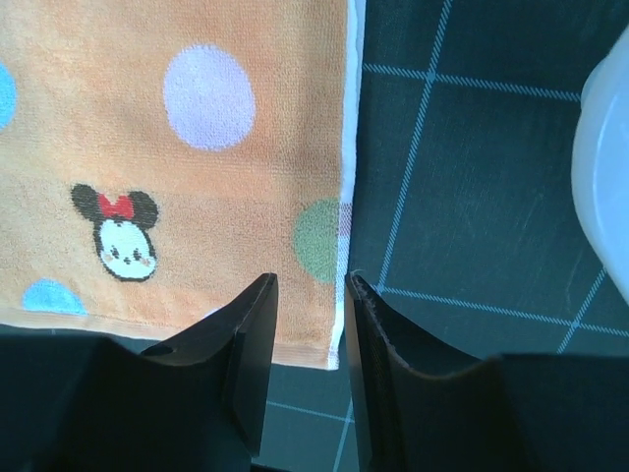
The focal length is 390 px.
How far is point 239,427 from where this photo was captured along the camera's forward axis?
79mm

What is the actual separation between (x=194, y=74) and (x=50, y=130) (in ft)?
0.294

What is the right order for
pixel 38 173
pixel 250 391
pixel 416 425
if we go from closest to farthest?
1. pixel 416 425
2. pixel 250 391
3. pixel 38 173

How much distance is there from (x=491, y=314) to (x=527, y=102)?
0.109 m

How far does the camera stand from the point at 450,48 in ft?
0.514

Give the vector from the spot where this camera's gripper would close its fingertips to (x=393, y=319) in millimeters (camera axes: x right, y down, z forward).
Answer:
(22, 3, -53)

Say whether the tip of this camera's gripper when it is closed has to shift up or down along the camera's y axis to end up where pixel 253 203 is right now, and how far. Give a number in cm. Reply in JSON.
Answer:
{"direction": "up", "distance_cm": 3.5}

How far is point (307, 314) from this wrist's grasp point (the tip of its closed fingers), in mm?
77

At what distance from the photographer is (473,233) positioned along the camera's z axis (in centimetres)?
18.9

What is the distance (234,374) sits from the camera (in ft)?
0.240

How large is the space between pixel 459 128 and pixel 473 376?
0.501ft

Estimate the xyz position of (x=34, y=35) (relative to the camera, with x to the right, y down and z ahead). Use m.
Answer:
(-0.133, -0.095, 0.181)

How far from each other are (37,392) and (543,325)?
0.229m

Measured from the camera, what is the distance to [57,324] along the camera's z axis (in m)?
0.248

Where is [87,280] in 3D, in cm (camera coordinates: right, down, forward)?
(-14.0, 2.8, 23.5)

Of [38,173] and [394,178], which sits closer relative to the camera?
[394,178]

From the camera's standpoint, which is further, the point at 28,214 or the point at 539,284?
the point at 28,214

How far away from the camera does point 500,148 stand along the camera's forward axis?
0.558 feet

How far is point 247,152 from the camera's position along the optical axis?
0.187 m

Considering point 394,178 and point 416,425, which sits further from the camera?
point 394,178

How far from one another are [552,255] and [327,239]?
0.111 m

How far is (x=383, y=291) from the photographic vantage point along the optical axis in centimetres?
21.1

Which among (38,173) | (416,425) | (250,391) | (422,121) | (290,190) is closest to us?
(416,425)

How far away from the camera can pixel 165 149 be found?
19.3cm

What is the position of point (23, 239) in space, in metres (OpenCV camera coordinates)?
(-0.180, 0.002, 0.234)

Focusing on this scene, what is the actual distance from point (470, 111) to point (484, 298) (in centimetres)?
9.7

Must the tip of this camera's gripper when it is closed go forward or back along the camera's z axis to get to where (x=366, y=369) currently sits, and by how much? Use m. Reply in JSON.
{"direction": "back", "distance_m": 0.062}
